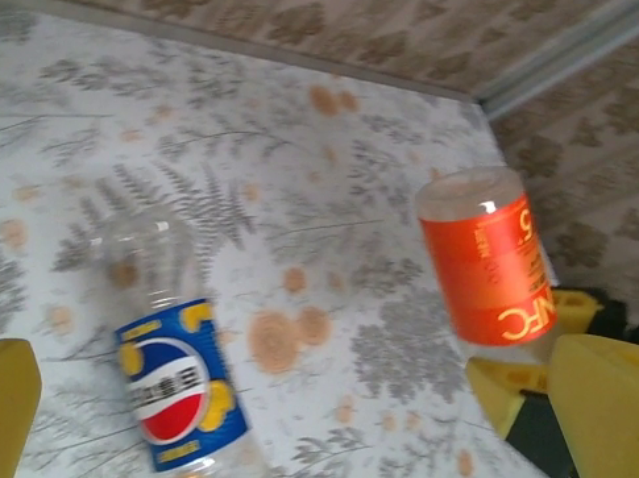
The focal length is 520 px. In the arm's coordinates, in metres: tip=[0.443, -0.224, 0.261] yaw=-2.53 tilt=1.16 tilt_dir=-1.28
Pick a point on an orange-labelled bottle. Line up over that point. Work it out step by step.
Orange-labelled bottle: pixel (489, 265)
Where the gripper would land: (10, 466)
Offset right in the picture ≈ 0.170 m
Offset up in the picture ≈ 0.084 m
Picture right, in the arm's axes = (cos(yaw), sin(yaw)) = (cos(-2.53), sin(-2.53)) = (-0.819, -0.574)
Picture up, in the arm's axes = (-sin(yaw), cos(yaw)) = (0.574, -0.819)
Move = offset right · picture right + offset up · picture up = 0.170 · (-0.819, -0.574) + 0.084 · (0.574, -0.819) = (-0.091, -0.166) m
Target = tip + move = (0.443, -0.224) + (-0.091, -0.166) = (0.352, -0.390) m
Length of the move = √((-0.091)² + (-0.166)²) = 0.189 m
Lined up before moving (within 0.02 m)? 0.189 ≥ 0.02, so no
